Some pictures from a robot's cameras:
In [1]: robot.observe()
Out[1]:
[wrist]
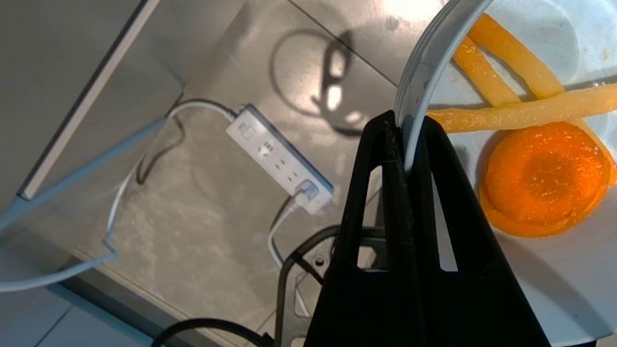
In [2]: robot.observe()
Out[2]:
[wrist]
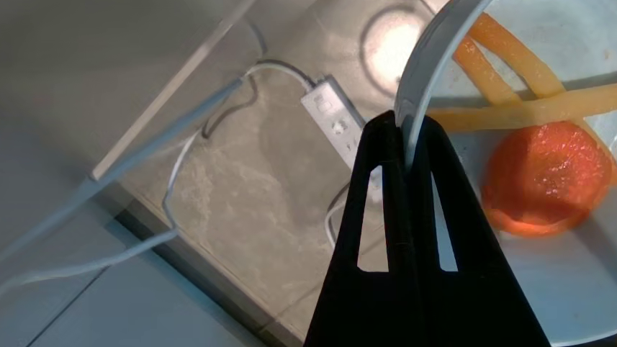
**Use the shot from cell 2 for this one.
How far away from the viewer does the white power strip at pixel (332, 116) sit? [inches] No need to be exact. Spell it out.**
twenty-nine inches

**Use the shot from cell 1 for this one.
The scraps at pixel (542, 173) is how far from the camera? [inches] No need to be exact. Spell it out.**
seven inches

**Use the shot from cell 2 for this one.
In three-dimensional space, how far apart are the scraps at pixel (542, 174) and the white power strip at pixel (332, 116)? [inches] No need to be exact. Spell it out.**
twenty-two inches

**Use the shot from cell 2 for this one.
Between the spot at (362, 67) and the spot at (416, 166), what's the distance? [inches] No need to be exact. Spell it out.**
twenty-four inches

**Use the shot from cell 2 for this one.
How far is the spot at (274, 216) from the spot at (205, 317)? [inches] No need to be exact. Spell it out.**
nine inches

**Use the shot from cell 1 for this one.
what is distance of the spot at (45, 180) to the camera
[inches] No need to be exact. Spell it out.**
seventeen inches

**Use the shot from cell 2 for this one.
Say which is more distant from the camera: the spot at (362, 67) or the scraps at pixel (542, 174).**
the spot at (362, 67)

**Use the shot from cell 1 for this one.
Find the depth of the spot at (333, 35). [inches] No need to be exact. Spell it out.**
thirty inches

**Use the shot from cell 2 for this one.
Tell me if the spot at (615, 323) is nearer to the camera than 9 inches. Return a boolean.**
true

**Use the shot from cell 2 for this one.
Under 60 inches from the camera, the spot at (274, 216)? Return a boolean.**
true

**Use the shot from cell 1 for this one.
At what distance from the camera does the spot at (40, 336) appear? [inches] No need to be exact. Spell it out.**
thirty-one inches

